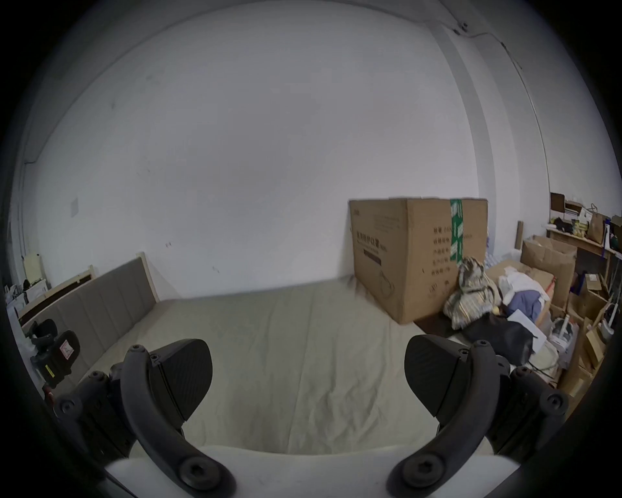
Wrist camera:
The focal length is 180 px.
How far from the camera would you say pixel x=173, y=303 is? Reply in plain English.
It's roughly 101.2 cm from the lens.
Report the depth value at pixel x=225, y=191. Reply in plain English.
Approximately 101.2 cm.
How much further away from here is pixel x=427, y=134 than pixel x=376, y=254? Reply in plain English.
Something like 22.0 cm.
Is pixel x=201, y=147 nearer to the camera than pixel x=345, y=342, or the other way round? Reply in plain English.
Should be pixel x=345, y=342.
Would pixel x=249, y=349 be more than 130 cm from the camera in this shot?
No.
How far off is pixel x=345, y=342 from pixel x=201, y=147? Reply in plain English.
About 132.5 cm apart.
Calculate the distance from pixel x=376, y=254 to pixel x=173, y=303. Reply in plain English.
Just about 132.6 cm.
